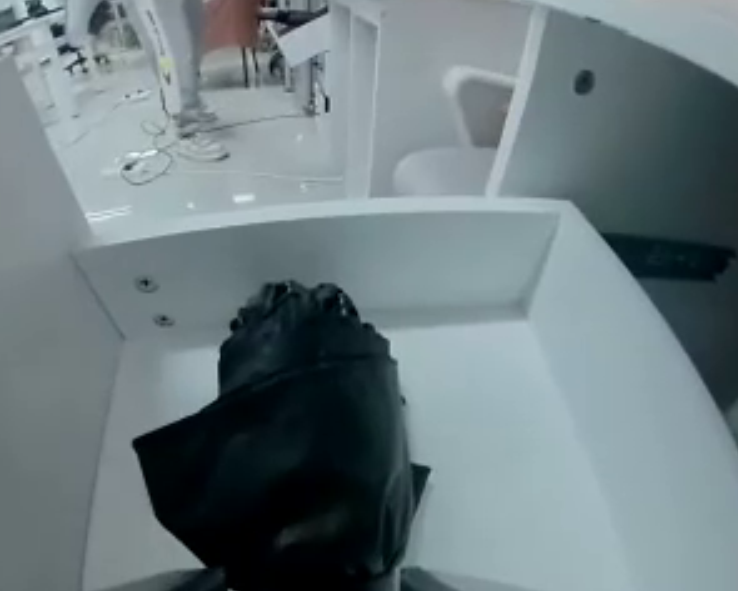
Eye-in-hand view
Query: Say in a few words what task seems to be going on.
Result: Handling a black bag in a drawer
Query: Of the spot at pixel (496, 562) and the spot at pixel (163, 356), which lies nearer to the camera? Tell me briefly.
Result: The closer one is the spot at pixel (496, 562).
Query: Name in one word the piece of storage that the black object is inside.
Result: Drawer
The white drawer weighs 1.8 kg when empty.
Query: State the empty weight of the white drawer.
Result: The white drawer weighs 1.8 kg when empty.
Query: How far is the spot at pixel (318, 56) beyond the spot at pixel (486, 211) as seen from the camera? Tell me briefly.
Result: About 117.6 centimeters.
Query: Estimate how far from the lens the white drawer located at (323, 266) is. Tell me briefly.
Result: Depth: 22.0 centimeters.
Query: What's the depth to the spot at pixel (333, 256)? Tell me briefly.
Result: I'd say 21.7 centimeters.
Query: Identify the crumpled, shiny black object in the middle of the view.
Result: It looks like a black plastic bag.
